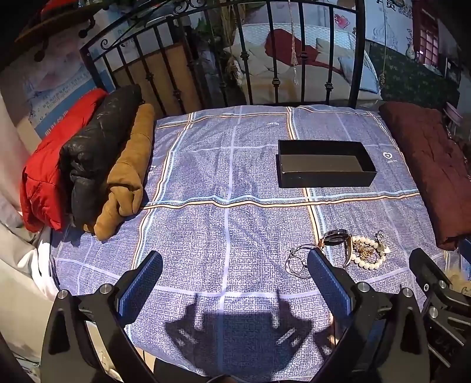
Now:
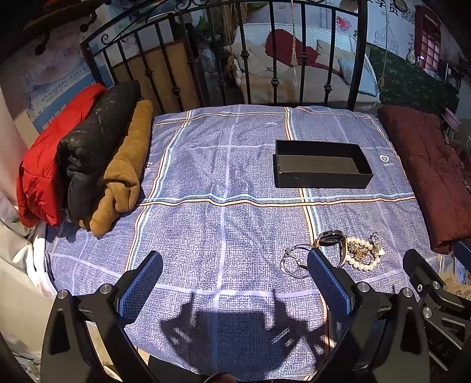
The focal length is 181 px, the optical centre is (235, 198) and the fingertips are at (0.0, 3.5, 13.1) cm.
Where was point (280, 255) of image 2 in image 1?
[285, 256]
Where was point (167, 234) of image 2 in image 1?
[171, 236]
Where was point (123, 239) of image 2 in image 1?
[127, 242]
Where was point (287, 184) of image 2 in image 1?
[290, 184]
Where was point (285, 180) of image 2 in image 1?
[289, 180]
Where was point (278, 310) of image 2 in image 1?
[283, 311]
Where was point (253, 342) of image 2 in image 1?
[259, 344]
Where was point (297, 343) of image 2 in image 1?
[303, 344]
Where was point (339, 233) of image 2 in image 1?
[344, 232]
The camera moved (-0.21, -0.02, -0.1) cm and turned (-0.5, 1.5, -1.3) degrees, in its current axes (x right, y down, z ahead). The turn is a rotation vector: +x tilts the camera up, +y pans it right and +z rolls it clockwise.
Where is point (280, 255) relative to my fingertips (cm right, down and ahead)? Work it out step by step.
Same point in image 1: (285, 256)
Lens distortion: small
With the camera's turn undone = (285, 256) rotated by (0.5, -1.5, 1.3) degrees = (279, 255)
Shift in x = 279 - 280 = -1 px, too small to triangulate
Depth by eye ≈ 25.1 cm
Right of the camera ≈ 6.6 cm
Down from the camera ≈ 8.3 cm
From the fingertips = (right, down, depth) - fingertips = (6.6, 8.3, 25.1) - (0.0, 3.5, 13.1) = (6.6, 4.8, 12.0) cm
Would the fingertips close on that exact spot? no
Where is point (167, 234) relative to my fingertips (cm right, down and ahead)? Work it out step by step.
Same point in image 1: (171, 236)
Lens distortion: small
With the camera's turn undone = (171, 236) rotated by (0.5, -1.5, 1.3) degrees = (165, 233)
Shift in x = 165 - 167 = -2 px, too small to triangulate
Depth by eye ≈ 28.5 cm
Right of the camera ≈ -11.4 cm
Down from the camera ≈ 6.0 cm
From the fingertips = (right, down, depth) - fingertips = (-11.4, 6.0, 28.5) - (0.0, 3.5, 13.1) = (-11.4, 2.5, 15.4) cm
Would the fingertips close on that exact spot? no
